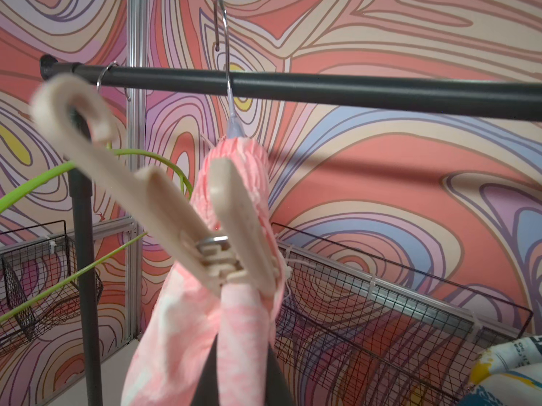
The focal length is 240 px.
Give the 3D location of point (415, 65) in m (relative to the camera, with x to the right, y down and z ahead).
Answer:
(0.215, -0.195, 0.407)

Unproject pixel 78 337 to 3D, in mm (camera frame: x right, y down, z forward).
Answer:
(-542, 354, 614)

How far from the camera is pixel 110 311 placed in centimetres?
69.4

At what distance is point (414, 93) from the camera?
0.169 m

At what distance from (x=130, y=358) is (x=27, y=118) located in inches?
23.12

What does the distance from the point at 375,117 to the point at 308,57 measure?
0.156m

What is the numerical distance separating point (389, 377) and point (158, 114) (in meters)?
0.744

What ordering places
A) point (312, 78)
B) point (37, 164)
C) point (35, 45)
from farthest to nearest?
point (37, 164) > point (35, 45) > point (312, 78)

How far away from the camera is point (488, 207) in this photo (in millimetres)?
398

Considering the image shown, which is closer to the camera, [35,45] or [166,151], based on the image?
[35,45]

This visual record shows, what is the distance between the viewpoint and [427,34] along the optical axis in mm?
397

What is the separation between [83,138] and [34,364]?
0.812 meters

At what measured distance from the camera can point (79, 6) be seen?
460 millimetres

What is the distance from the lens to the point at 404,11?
0.402m

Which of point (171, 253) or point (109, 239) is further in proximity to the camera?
point (109, 239)

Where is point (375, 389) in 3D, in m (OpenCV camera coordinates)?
(0.030, 0.051, 0.075)

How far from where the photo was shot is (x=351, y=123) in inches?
17.87

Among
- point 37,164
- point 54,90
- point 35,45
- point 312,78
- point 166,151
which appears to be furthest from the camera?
point 166,151

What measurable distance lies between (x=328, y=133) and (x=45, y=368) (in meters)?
0.862

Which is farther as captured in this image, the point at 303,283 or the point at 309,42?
the point at 303,283

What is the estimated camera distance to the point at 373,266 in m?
0.475

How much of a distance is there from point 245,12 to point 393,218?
18.18 inches

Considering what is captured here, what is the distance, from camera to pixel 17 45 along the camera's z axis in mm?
386
